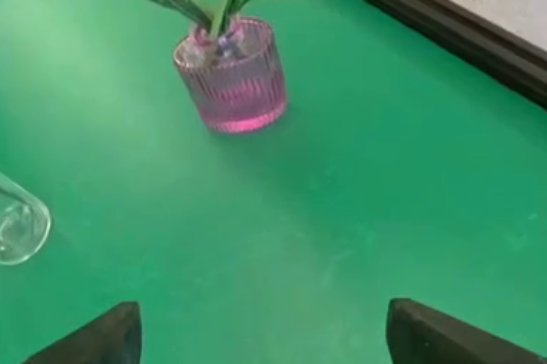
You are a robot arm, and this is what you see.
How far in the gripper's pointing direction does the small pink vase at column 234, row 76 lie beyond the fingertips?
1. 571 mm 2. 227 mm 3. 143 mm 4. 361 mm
2
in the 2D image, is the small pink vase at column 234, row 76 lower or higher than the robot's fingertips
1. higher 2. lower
1
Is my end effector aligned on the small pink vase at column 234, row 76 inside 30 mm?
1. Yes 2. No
2
